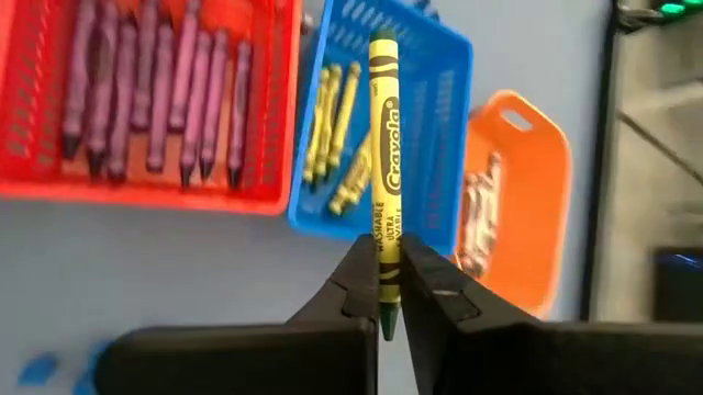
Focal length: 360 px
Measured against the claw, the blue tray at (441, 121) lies right.
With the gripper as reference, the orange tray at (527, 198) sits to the right.
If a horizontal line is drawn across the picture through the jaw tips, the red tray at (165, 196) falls above it.
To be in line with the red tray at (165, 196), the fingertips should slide 0.087m left.
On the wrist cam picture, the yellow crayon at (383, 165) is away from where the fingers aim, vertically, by 0.030m up.
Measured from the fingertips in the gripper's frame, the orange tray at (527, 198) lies 0.143m right, 0.053m down and 0.195m forward.
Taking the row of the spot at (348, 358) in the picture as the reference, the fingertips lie above it.
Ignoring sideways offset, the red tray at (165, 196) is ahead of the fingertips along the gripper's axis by 0.042m.
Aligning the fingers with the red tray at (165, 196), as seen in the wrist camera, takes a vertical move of 0.004m up.
